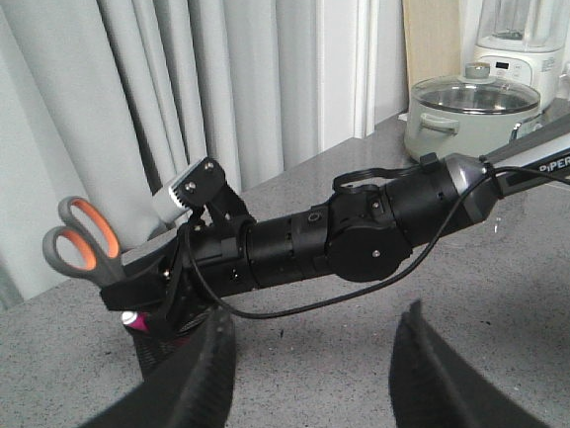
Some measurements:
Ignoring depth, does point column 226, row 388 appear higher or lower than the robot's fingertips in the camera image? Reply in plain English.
In the camera image, point column 226, row 388 appears lower than the robot's fingertips.
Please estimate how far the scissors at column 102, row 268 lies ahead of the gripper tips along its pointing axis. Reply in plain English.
The forward offset of the scissors at column 102, row 268 from the gripper's fingertips along the gripper's pointing direction is 10.6 inches.
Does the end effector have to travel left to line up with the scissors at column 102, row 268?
yep
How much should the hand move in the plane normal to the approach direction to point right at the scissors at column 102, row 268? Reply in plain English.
The alignment correction needed for the scissors at column 102, row 268 in the gripper's frame is 6.9 inches left and 4.7 inches down.
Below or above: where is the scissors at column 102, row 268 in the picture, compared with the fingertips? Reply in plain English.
The scissors at column 102, row 268 appears above the fingertips in the picture.
